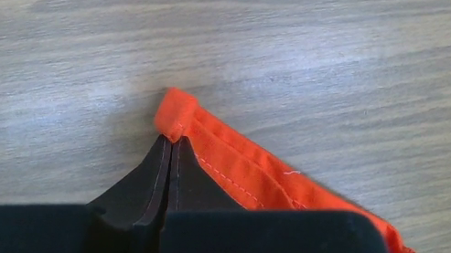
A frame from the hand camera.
The folded orange hem located at (x=241, y=163) lies at roughly 158 mm from the camera.
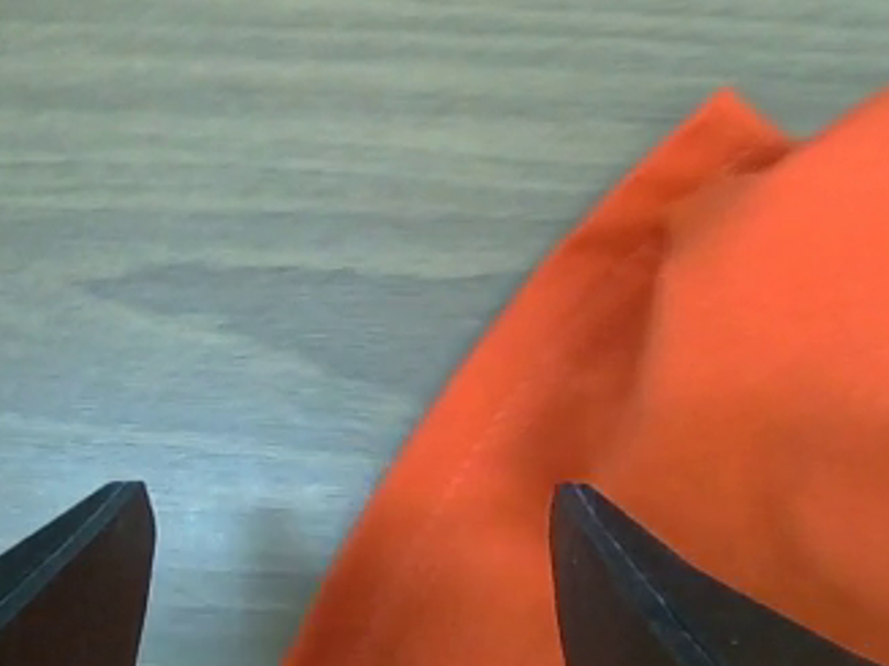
The orange t-shirt located at (x=879, y=447) lies at roughly 168 mm from the camera.
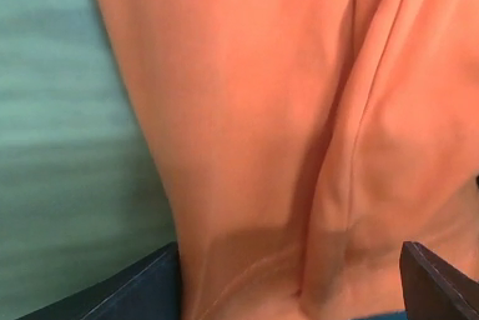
The orange cloth located at (x=333, y=76) lies at roughly 146 mm from the camera.
